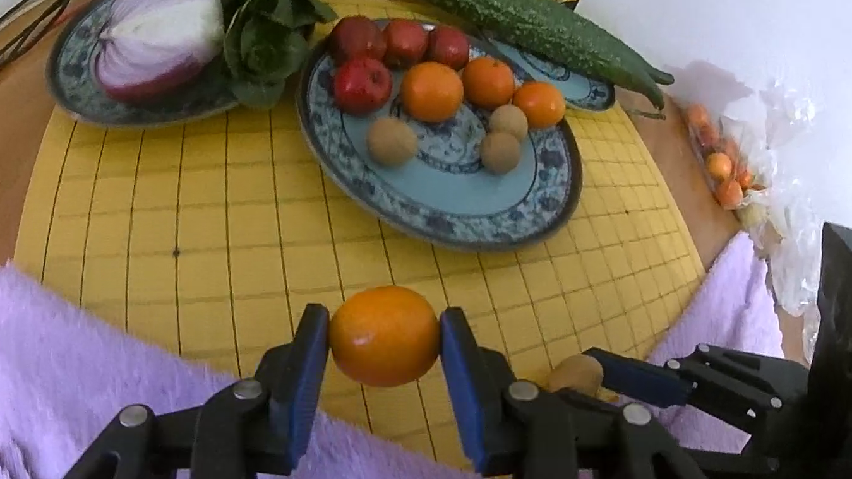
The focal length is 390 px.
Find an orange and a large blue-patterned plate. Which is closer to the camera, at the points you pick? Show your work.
Orange: at (384, 334), depth ≈ 10.8 cm
Large blue-patterned plate: at (440, 197), depth ≈ 19.3 cm
Comparison: 10.8 < 19.3
Answer: orange
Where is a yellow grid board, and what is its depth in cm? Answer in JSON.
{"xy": [201, 234], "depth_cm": 15.8}
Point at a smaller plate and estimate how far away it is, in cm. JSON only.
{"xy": [75, 89], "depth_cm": 16.2}
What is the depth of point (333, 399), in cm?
14.0
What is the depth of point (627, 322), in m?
0.195
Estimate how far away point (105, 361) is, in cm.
11.2
